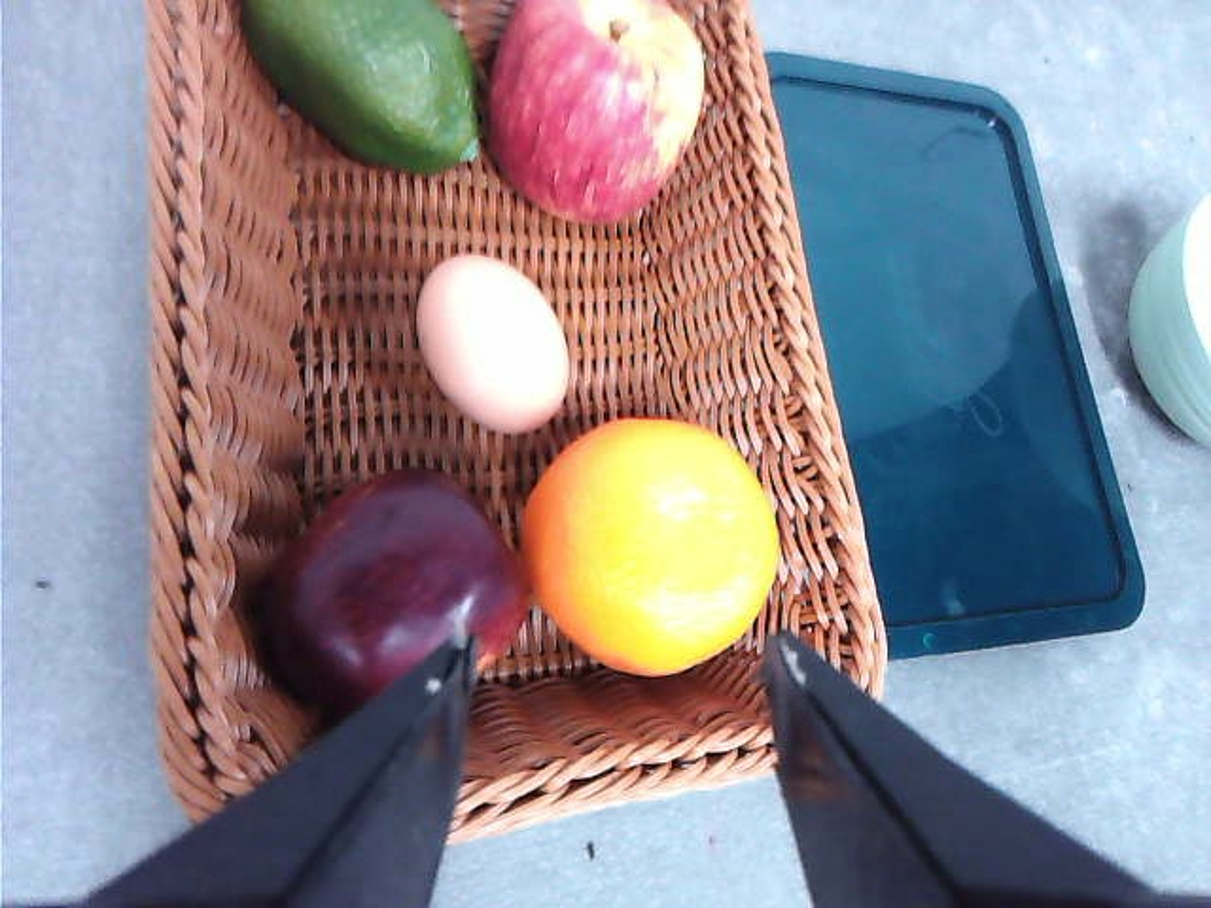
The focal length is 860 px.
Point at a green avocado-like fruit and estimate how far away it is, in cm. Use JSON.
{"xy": [369, 76], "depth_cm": 26.3}
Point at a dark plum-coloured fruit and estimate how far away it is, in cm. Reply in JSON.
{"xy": [390, 587], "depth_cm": 21.0}
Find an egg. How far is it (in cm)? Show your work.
Pixel: (491, 343)
Endpoints: (450, 257), (535, 428)
Apparent size = √((535 − 450)² + (428 − 257)²) = 191 px
True size ≈ 6.0 cm
Depth = focal length × true size / apparent size = 860 × 6.0 / 191 = 27.0 cm
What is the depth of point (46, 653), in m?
0.243
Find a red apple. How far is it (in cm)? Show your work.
Pixel: (595, 106)
Endpoints: (487, 111), (701, 111)
Apparent size = 701 − 487 = 214 px
True size ≈ 7.1 cm
Depth = focal length × true size / apparent size = 860 × 7.1 / 214 = 28.5 cm
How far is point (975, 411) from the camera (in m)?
0.386
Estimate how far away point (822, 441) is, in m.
0.277
